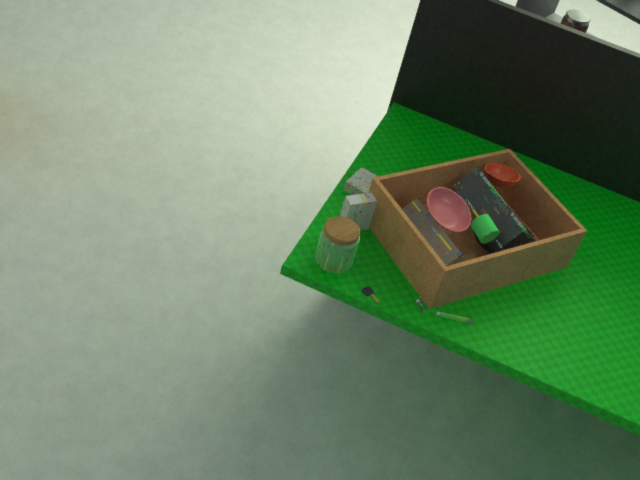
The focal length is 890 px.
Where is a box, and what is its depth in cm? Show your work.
Position in the image: (494, 207)
Endpoints: (465, 177), (517, 245)
Size in pixels = sqrt((517 - 465)**2 + (245 - 177)**2) = 86 px
Physical size ~ 20.7 cm
Depth = focal length * physical size / size in pixels = 890 * 20.7 / 86 = 214.2 cm
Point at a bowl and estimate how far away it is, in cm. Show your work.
Position in the image: (501, 175)
Endpoints: (485, 168), (515, 182)
Size in pixels = sqrt((515 - 485)**2 + (182 - 168)**2) = 33 px
Physical size ~ 7.9 cm
Depth = focal length * physical size / size in pixels = 890 * 7.9 / 33 = 213.1 cm
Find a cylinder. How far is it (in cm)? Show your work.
Position in the image: (484, 228)
Endpoints: (477, 217), (491, 239)
Size in pixels = sqrt((491 - 477)**2 + (239 - 217)**2) = 26 px
Physical size ~ 6.0 cm
Depth = focal length * physical size / size in pixels = 890 * 6.0 / 26 = 205.4 cm
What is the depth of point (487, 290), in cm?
198.1
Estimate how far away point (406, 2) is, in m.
4.436
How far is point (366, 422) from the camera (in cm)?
259.2
